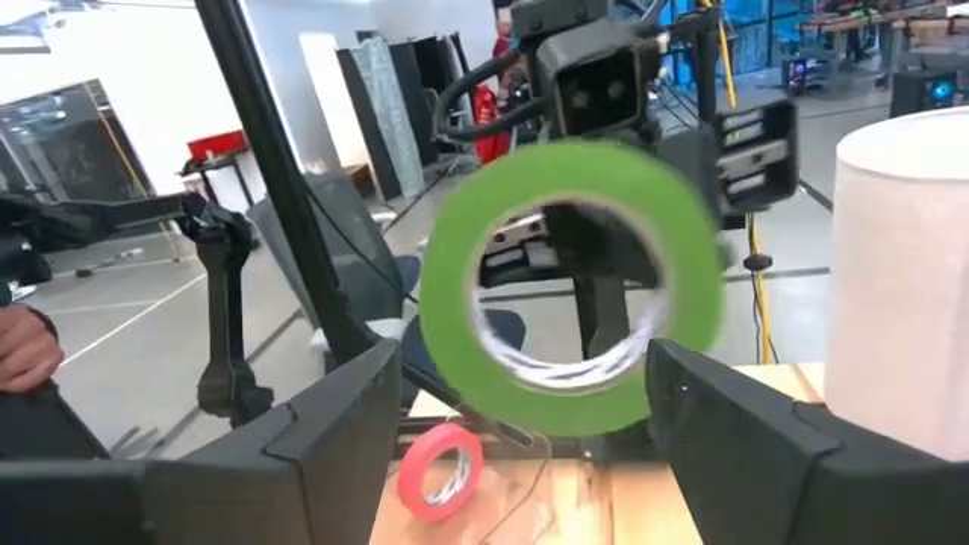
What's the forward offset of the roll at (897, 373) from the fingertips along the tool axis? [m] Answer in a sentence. The approach depth from the fingertips to the roll at (897, 373) is about 0.224 meters.
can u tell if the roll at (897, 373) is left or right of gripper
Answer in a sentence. To grasp the roll at (897, 373), the jaws have to slide right.
